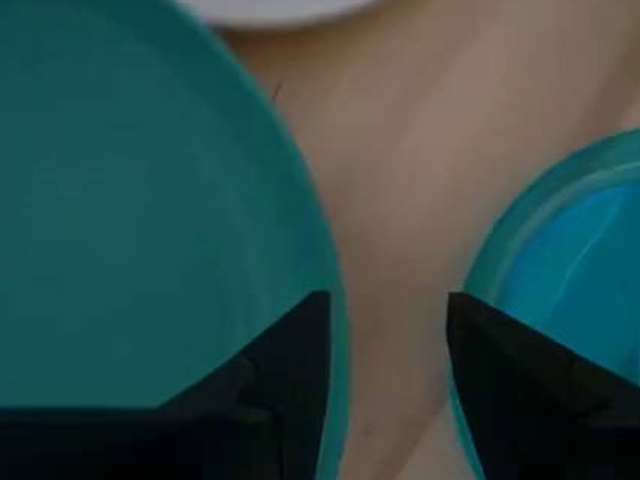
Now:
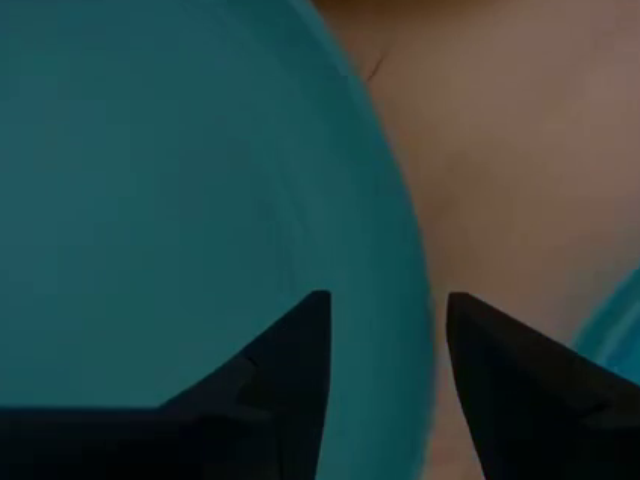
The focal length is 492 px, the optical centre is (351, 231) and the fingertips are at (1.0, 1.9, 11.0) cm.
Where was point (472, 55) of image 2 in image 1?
[347, 81]
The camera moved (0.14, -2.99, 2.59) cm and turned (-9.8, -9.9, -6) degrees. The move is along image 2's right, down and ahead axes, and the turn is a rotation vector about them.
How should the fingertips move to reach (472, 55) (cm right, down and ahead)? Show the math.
Same point in image 1: (347, 81)
Lens distortion: small
Without the rotation = (347, 81) rotated by (9.8, 9.9, 6) degrees = (458, -16)
Shift in y = -16 − 55 = -71 px
Pixels from centre = -16 − 231 = -247 px
Depth = (focal length × move down − pixels from centre × move ahead) / shift = (492 × (-2.99) − (-247) × 2.59) / (-71) = (-1471.08 − (-639.73)) / (-71) = -831.35 / (-71) = 11.7 cm
Right of the camera = (x − centre x) × depth / focal length = (472 − 351) × 11.7 / 492 = 2.9 cm
Down from the camera = (y − centre y) × depth / focal length = (55 − 231) × 11.7 / 492 = -4.2 cm
From the fingertips = (right, down, depth) − fingertips = (2.9, -4.2, 11.7) − (1.0, 1.9, 11.0) = (1.9, -6.1, 0.7) cm
Between the fingers? no
